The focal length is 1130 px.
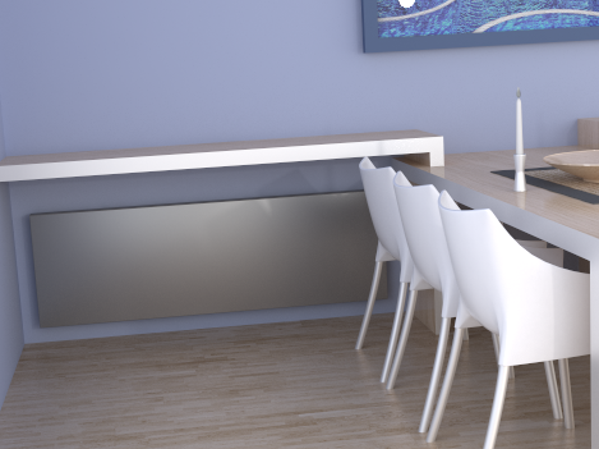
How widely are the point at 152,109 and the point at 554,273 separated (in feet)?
7.97

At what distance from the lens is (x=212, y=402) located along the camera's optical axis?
4.06 m

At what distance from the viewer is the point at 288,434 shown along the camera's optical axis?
3.68 m

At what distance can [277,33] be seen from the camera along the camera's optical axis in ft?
16.4

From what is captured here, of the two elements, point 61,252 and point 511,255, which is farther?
point 61,252

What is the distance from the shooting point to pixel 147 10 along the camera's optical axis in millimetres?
4910

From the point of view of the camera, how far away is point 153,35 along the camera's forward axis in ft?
16.2

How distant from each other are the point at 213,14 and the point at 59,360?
163 centimetres

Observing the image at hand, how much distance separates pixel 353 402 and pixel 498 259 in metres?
1.14

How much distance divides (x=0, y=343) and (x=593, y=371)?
2276 millimetres

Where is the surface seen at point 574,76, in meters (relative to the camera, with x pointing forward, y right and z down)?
(5.23, 1.26, -0.68)

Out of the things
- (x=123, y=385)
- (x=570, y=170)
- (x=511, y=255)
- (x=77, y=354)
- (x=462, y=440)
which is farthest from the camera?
(x=77, y=354)

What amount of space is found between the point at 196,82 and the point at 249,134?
33 centimetres

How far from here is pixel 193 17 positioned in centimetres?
494

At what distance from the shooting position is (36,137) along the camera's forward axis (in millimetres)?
4916

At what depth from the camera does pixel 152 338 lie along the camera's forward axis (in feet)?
16.5

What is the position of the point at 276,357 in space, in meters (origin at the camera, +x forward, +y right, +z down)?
(4.60, -0.09, 0.54)

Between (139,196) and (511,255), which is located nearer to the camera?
(511,255)

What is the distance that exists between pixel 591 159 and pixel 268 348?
1.53m

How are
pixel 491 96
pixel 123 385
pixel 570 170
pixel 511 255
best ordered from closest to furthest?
pixel 511 255 < pixel 570 170 < pixel 123 385 < pixel 491 96

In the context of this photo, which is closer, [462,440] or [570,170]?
[462,440]

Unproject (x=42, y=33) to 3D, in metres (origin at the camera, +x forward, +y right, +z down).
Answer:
(4.86, -1.10, -0.82)

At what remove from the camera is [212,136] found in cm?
503
